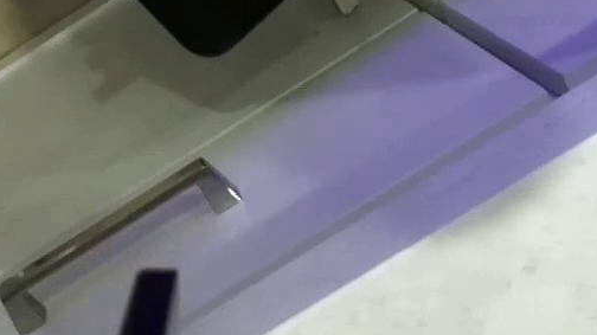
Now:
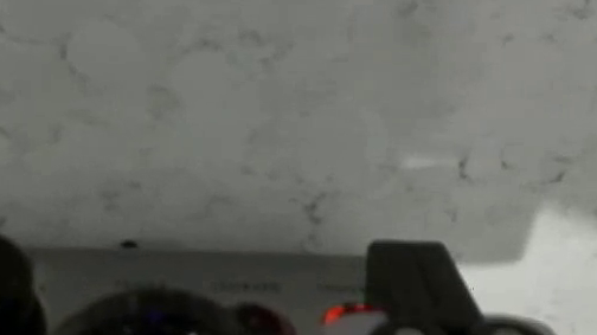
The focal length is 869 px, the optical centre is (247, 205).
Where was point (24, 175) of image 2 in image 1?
out of view
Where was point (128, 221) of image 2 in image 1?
out of view
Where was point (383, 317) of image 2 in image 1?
on the gripper
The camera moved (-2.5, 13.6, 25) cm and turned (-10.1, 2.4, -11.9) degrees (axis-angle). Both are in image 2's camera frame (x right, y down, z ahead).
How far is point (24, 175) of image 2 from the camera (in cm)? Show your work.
Same point in image 1: out of view, so can't triangulate
Depth by eye ≈ 20.7 cm
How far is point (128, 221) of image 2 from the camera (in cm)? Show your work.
Same point in image 1: out of view, so can't triangulate
Depth by eye ≈ 21.9 cm
